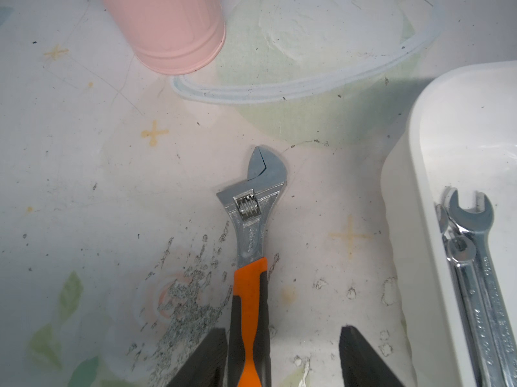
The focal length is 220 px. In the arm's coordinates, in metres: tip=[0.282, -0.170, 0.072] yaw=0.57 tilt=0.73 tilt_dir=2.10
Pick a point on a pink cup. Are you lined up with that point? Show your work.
Pink cup: pixel (174, 31)
Where the gripper would land if lowered vertically: (279, 306)
Offset right in the image: about -0.083 m
Offset up in the image: about 0.195 m
Image right, in the arm's axes = (cos(yaw), sin(yaw)) = (cos(0.57), sin(0.57)) = (0.842, 0.540)
Image up, in the arm's axes = (-sin(yaw), cos(yaw)) = (-0.540, 0.842)
Move = offset right * image right + offset up * image up = -0.083 * (0.842, 0.540) + 0.195 * (-0.540, 0.842) = (-0.175, 0.119) m
Target = tip + move = (0.282, -0.170) + (-0.175, 0.119) = (0.107, -0.051) m
Distance to move = sqrt((-0.175)^2 + 0.119^2) = 0.212 m
Lined up (within 0.02 m)? 0.212 >= 0.02, so no
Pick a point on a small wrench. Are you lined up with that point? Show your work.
Small wrench: pixel (471, 223)
Where the gripper would land if lowered vertically: (279, 306)
Offset right in the image: about 0.148 m
Offset up in the image: about 0.055 m
Image right, in the arm's axes = (cos(yaw), sin(yaw)) = (cos(0.57), sin(0.57)) = (0.842, 0.540)
Image up, in the arm's axes = (-sin(yaw), cos(yaw)) = (-0.540, 0.842)
Move = offset right * image right + offset up * image up = 0.148 * (0.842, 0.540) + 0.055 * (-0.540, 0.842) = (0.095, 0.126) m
Target = tip + move = (0.282, -0.170) + (0.095, 0.126) = (0.377, -0.044) m
Distance to move = sqrt(0.095^2 + 0.126^2) = 0.158 m
Lined up (within 0.02 m)? 0.158 >= 0.02, so no
